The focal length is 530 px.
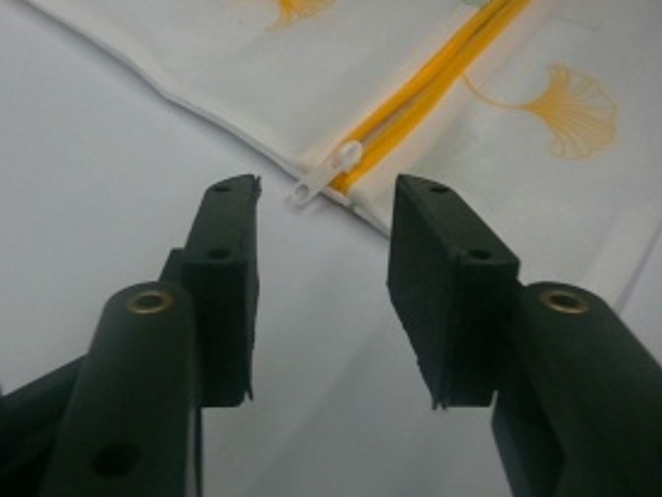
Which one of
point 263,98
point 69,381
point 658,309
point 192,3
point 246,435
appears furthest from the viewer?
point 192,3

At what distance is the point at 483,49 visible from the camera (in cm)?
21.9

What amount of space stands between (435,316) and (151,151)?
0.440 feet

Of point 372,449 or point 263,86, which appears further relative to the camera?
point 263,86

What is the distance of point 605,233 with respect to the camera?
6.76 inches

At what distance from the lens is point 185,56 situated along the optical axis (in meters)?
0.210

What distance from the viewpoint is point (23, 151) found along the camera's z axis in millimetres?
179

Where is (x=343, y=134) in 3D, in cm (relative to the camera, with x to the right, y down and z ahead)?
(0.4, -4.1, 18.9)

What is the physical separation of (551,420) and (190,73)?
0.612 feet

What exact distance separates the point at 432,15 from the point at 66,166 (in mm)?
164

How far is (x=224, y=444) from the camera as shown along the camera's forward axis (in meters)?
0.130

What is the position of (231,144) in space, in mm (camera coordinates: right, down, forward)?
(-36, -37, 186)

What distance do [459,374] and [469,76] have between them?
6.18 inches

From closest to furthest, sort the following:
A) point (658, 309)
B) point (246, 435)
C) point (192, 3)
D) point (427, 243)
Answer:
1. point (427, 243)
2. point (246, 435)
3. point (658, 309)
4. point (192, 3)

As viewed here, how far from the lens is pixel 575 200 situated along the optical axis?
17.9 centimetres

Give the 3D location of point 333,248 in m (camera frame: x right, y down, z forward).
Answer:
(0.000, 0.000, 0.164)

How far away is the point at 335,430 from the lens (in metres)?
0.134

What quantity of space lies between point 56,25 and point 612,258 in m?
0.236

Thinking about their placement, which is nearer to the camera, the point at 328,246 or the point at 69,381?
the point at 69,381

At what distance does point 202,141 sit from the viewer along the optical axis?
186mm

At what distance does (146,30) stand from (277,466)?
0.184 meters

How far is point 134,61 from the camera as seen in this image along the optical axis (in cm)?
20.6

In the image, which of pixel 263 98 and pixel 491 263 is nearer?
pixel 491 263
